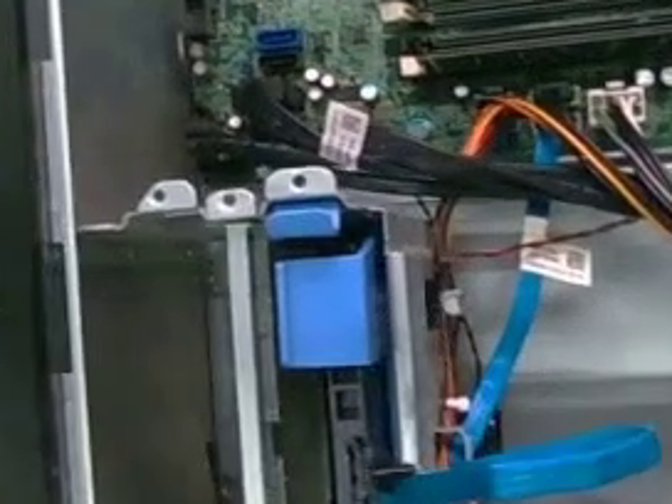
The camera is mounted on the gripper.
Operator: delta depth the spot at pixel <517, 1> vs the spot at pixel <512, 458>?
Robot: 15.2 centimetres
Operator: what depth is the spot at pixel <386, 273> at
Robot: 24.7 centimetres
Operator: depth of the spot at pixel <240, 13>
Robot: 39.0 centimetres
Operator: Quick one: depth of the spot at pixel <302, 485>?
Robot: 24.4 centimetres
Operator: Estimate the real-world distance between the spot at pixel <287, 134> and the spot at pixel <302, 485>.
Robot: 12.6 centimetres
